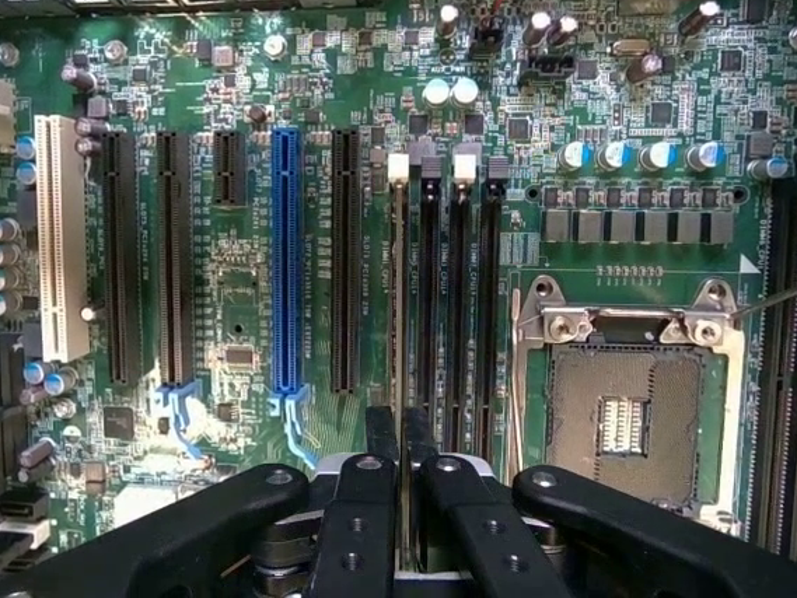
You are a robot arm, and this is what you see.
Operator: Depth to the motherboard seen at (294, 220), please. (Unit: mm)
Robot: The motherboard seen at (294, 220) sits about 183 mm away.
